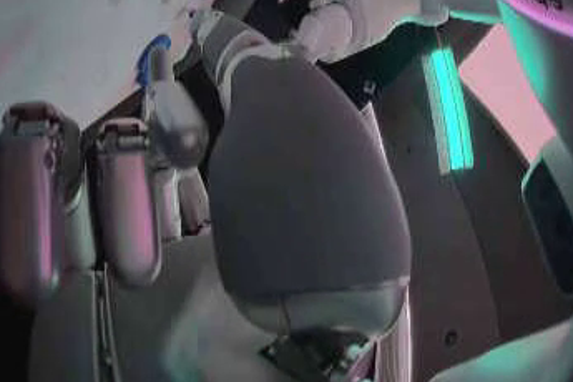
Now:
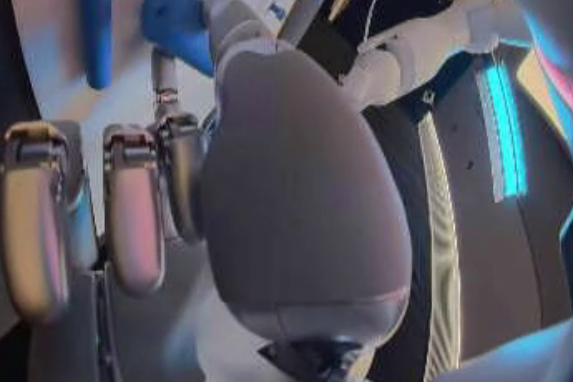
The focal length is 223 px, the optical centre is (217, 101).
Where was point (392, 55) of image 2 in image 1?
[345, 11]
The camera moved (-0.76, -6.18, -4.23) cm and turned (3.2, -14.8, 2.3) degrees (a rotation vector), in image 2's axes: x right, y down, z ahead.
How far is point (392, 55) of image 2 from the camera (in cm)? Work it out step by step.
In image 1: (345, 11)
Lens distortion: too large to triangulate
Depth by eye ≈ 35.6 cm
